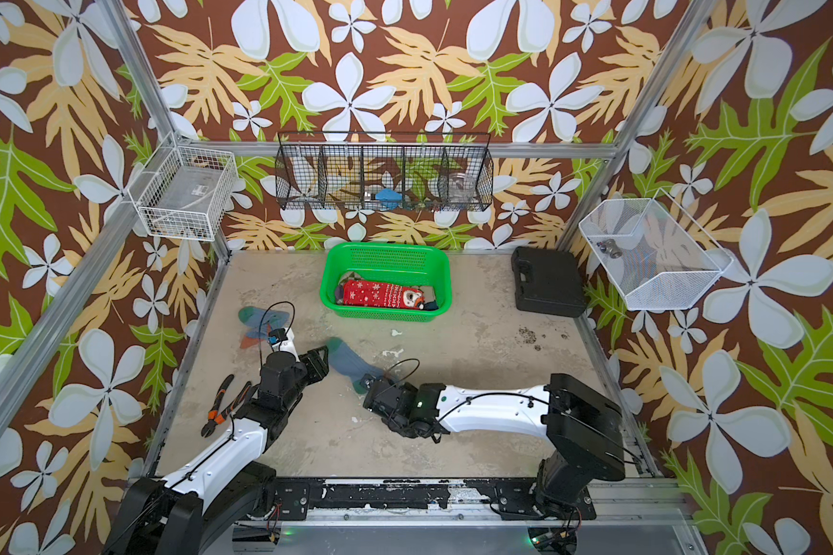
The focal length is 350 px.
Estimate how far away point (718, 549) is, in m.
0.681
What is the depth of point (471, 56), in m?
0.788
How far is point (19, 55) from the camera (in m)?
0.541
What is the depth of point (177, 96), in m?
0.861
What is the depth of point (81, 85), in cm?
65.6
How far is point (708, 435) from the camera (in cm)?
69.6
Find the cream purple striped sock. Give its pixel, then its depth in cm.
(430, 303), 105.4 cm
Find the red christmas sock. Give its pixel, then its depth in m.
(354, 292), 1.060 m
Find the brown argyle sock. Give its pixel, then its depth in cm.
(351, 275), 111.4 cm
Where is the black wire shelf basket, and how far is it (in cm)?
(334, 170), 99.7 cm
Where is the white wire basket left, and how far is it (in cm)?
(182, 193), 86.2 cm
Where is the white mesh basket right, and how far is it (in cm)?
(655, 256), 83.1 cm
